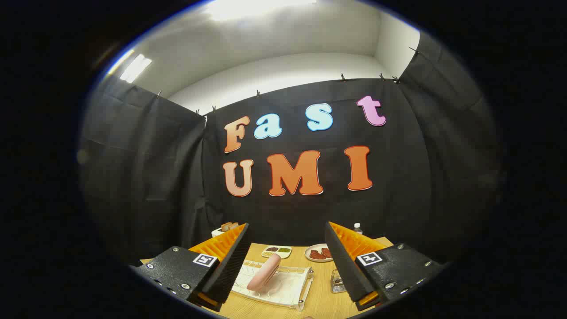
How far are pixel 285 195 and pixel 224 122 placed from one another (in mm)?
904

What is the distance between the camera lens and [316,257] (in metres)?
0.550

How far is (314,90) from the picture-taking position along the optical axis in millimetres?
962

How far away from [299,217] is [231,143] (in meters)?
0.815

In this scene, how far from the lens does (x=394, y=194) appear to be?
2.212ft

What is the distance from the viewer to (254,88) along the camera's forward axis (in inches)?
54.88

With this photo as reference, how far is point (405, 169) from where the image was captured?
67.2cm

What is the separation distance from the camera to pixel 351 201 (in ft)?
2.487

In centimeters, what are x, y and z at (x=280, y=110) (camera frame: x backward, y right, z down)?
(-101.6, -5.7, -47.0)

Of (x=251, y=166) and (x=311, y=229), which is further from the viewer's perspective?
(x=251, y=166)

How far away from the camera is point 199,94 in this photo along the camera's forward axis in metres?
1.677

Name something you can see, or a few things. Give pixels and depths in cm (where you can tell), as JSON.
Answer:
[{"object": "small oblong dish", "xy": [276, 251]}, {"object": "pink plate", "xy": [264, 272]}, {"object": "small wire basket", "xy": [338, 282]}, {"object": "white dish rack", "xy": [284, 288]}, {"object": "wooden table", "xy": [321, 301]}, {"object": "white cap", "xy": [357, 225], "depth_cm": 56.4}]

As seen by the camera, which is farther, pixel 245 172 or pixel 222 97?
pixel 222 97

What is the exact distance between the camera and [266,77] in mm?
1416

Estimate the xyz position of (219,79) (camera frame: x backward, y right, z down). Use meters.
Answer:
(-1.649, -1.032, -1.504)

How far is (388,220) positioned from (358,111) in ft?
2.702

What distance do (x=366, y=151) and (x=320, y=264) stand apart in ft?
2.440

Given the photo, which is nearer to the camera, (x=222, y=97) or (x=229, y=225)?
(x=229, y=225)
